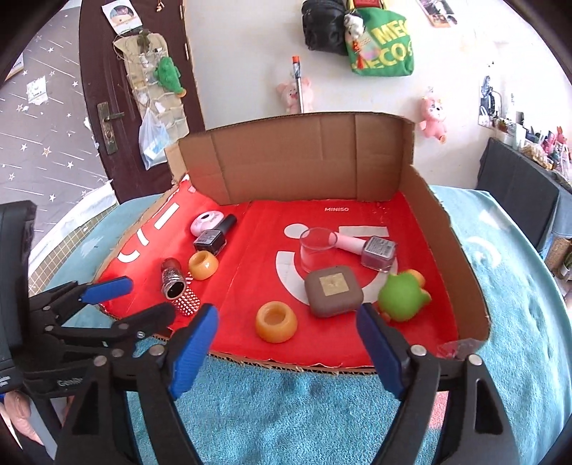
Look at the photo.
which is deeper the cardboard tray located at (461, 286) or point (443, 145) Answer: Point (443, 145) is deeper.
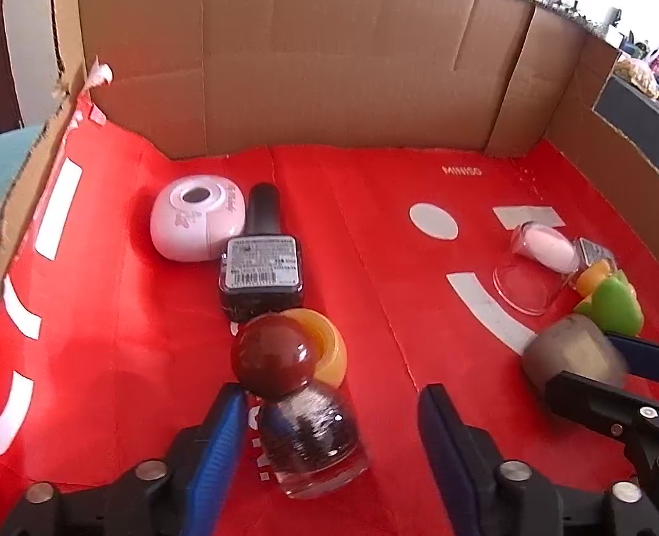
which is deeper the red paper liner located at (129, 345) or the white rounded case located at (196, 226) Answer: The white rounded case is deeper.
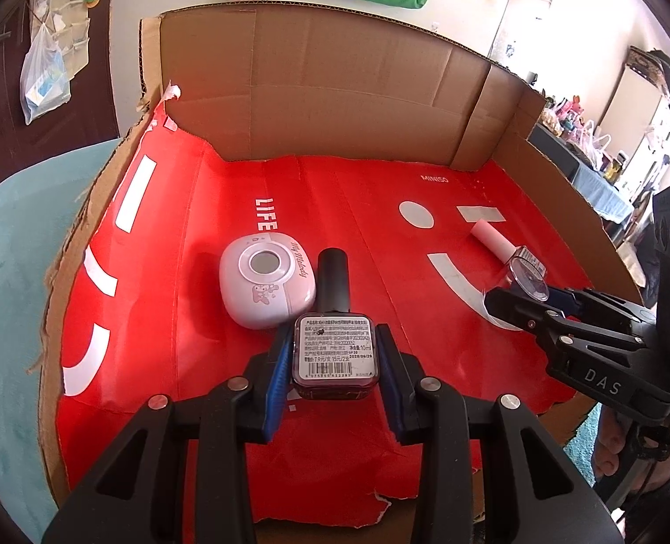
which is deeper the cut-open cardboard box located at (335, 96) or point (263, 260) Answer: The cut-open cardboard box located at (335, 96) is deeper.
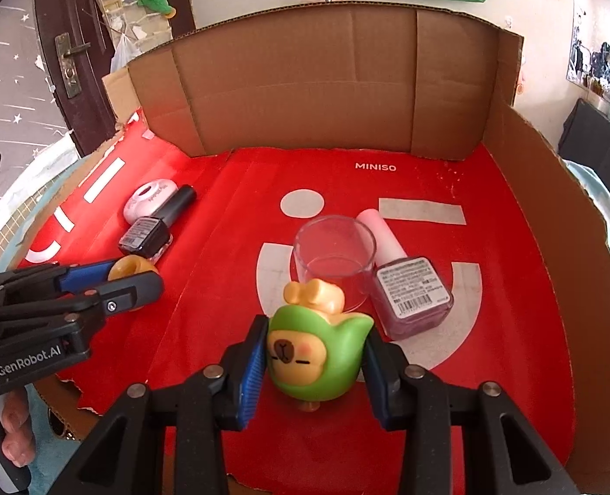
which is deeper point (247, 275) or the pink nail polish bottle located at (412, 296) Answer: Point (247, 275) is deeper.
